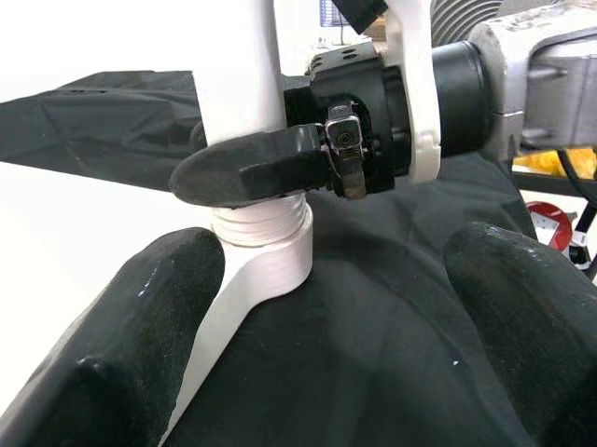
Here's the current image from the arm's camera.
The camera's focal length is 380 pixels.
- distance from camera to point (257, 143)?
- The depth is 13.8 cm.
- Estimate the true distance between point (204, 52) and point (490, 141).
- Straight line: 11.3 cm.
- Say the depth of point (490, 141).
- 14.6 cm, roughly.
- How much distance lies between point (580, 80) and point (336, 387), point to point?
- Close to 13.9 cm.
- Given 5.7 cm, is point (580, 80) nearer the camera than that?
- No
